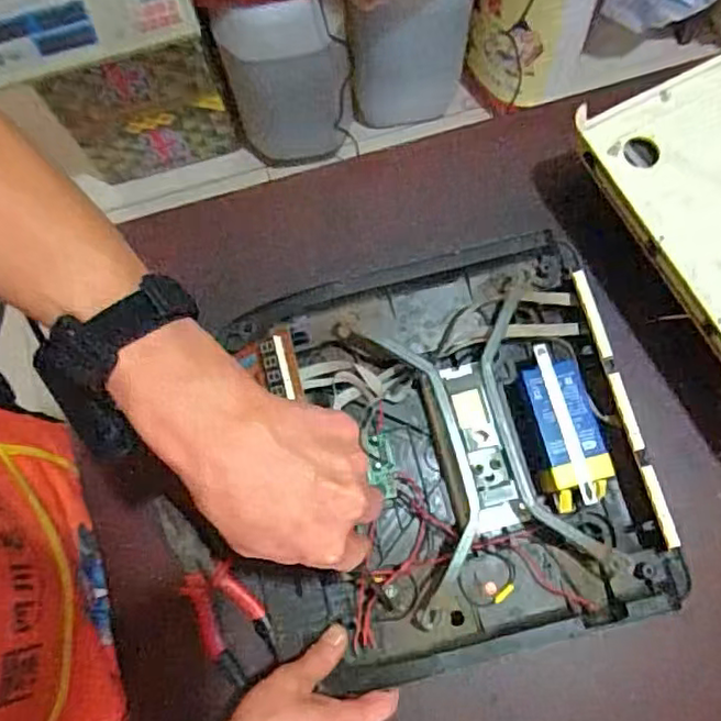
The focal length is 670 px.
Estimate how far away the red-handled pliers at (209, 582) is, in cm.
56.1
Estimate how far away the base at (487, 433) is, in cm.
56.0
